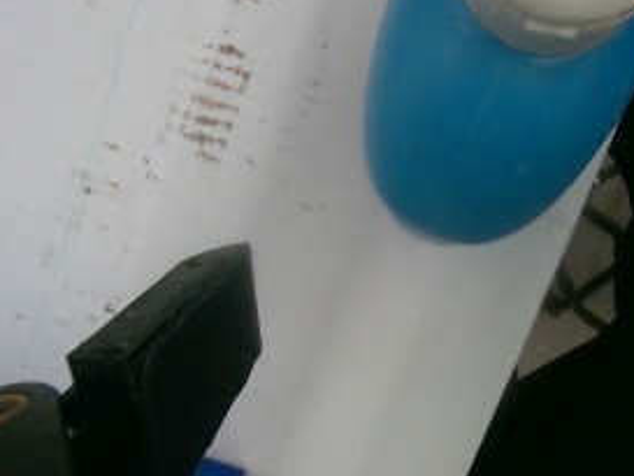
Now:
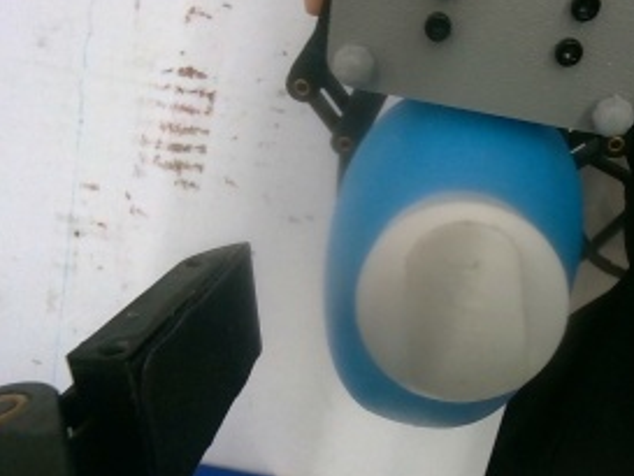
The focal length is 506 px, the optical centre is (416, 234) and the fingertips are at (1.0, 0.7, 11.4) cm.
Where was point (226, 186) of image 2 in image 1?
[246, 165]
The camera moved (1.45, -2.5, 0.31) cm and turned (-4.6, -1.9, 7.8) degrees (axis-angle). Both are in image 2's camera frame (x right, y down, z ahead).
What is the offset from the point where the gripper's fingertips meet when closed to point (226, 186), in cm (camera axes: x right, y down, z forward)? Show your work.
Match in image 1: (246, 165)
Lens distortion: small
With the camera's turn undone = (246, 165) rotated by (4.6, 1.9, -7.8) degrees = (252, 147)
Parallax in y = 147 - 186 = -39 px
Pixels from centre = 147 - 234 = -87 px
Depth = (focal length * move down - pixels from centre * move ahead) / parallax = (506 * (-2.5) - (-87) * 0.31) / (-39) = (-1265 - (-26.97)) / (-39) = -1238.03 / (-39) = 31.7 cm
Right of the camera = (x - centre x) * depth / focal length = (226 - 416) * 31.7 / 506 = -11.9 cm
Down from the camera = (y - centre y) * depth / focal length = (186 - 234) * 31.7 / 506 = -3.0 cm
Offset = (right, down, depth) - fingertips = (-11.9, -3.0, 31.7) - (1.0, 0.7, 11.4) = (-12.9, -3.7, 20.3) cm
Is that point where the fingertips would close? no
